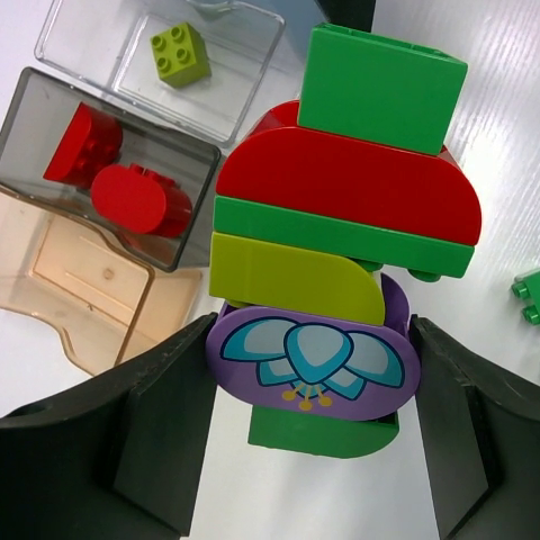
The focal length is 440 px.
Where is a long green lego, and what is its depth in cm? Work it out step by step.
Location: (377, 89)
Edges: (305, 72), (454, 107)
Span in pixels = sqrt((454 - 305)^2 + (107 - 72)^2) = 153 px
Real span ≈ 3.3 cm
Distance = focal length * real span / span in pixels = 440 * 3.3 / 153 = 9.5 cm
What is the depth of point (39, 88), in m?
0.296
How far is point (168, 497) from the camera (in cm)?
9.9
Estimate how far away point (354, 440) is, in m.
0.133
